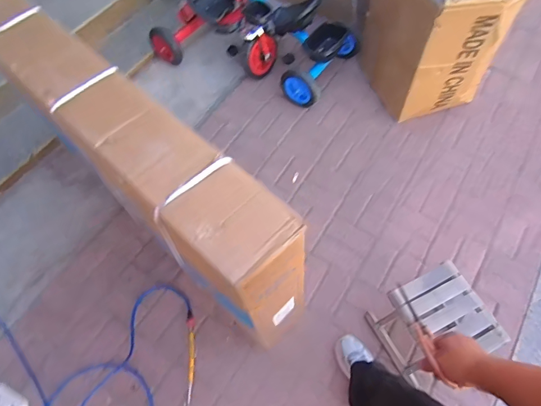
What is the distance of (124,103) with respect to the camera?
96.5cm

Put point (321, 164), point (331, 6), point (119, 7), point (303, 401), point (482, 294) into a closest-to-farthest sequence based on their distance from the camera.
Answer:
point (303, 401) → point (482, 294) → point (321, 164) → point (331, 6) → point (119, 7)

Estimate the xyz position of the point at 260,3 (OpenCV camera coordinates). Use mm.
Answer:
(-44, -875, 1737)

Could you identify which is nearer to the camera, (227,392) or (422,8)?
(227,392)

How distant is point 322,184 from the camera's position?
1.729 meters

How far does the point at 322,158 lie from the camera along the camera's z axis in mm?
1779

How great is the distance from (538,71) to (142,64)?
6.237ft

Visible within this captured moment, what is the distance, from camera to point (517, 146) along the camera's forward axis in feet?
5.728

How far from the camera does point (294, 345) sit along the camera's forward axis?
4.522ft

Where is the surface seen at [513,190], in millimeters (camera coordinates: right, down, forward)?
(1035, -55, 1646)

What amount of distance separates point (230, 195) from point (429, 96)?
122.2 centimetres

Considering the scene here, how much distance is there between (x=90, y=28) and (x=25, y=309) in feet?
5.113

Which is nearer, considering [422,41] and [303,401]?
[303,401]

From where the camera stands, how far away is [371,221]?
162.6 centimetres

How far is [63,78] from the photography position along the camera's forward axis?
3.398 feet

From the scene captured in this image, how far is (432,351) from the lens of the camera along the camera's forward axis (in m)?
0.657

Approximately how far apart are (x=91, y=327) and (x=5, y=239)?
1.749 ft

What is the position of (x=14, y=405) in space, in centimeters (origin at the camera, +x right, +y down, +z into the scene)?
(-86.1, 68.3, 132.3)

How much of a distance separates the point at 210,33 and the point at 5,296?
1454 millimetres

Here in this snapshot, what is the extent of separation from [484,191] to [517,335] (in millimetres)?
591

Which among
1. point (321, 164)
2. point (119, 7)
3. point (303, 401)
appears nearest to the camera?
point (303, 401)

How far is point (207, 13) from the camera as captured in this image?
75.36 inches

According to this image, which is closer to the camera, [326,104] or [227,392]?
[227,392]
